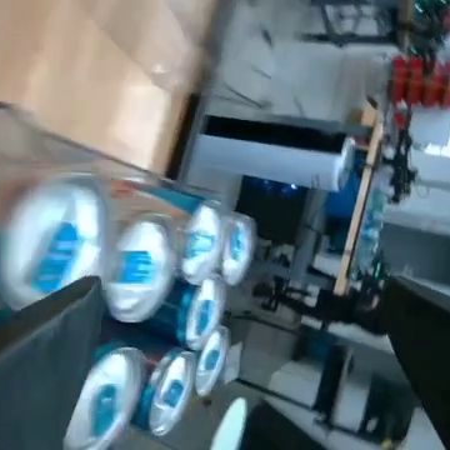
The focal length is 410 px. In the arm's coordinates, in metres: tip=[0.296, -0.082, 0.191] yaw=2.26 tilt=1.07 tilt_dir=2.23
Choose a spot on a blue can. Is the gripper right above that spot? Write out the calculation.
Blue can: pixel (184, 320)
Going straight down, the gripper lands at: (61, 239)
Error right in the picture: about 0.090 m
Error up in the picture: about -0.092 m
Picture right, in the arm's axes = (cos(yaw), sin(yaw)) = (cos(2.26), sin(2.26)) = (-0.636, 0.772)
Picture up, in the arm's axes = (-sin(yaw), cos(yaw)) = (-0.772, -0.636)
Move = error right * picture right + error up * picture up = 0.090 * (-0.636, 0.772) + (-0.092) * (-0.772, -0.636) = (0.014, 0.128) m
New position = tip + move = (0.296, -0.082) + (0.014, 0.128) = (0.310, 0.046) m
Distance to move = sqrt(0.014^2 + 0.128^2) = 0.129 m
Lined up (within 0.02 m)? 0.129 >= 0.02, so no
